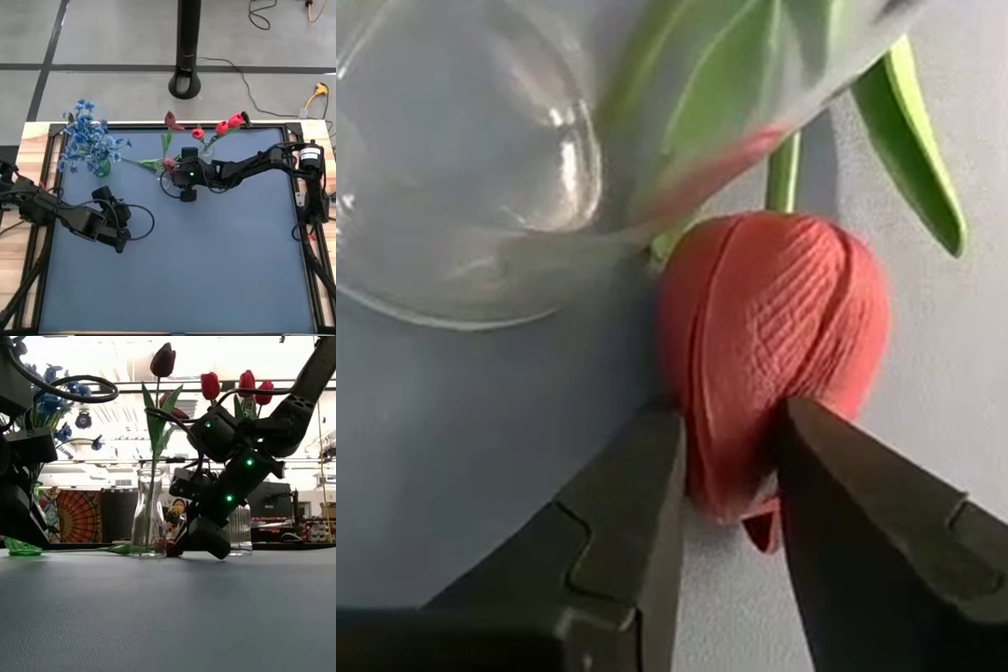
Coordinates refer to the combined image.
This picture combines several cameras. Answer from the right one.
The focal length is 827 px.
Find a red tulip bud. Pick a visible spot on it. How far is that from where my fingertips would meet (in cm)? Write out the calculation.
Where the fingertips would meet: at (750, 439), depth ≈ 10.9 cm
Red tulip bud: at (768, 346), depth ≈ 10.5 cm
Forward = object depth − fingertip depth = 10.5 − 10.9 = -0.4 cm
Right of the fingertips ≈ 0.2 cm
Down from the fingertips ≈ -1.3 cm
Distance = √(forward² + right² + down²) = √((-0.4)² + 0.2² + (-1.3)²) = 1.4 cm
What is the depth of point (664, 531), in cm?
7.4
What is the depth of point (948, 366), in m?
0.16
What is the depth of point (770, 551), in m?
0.12
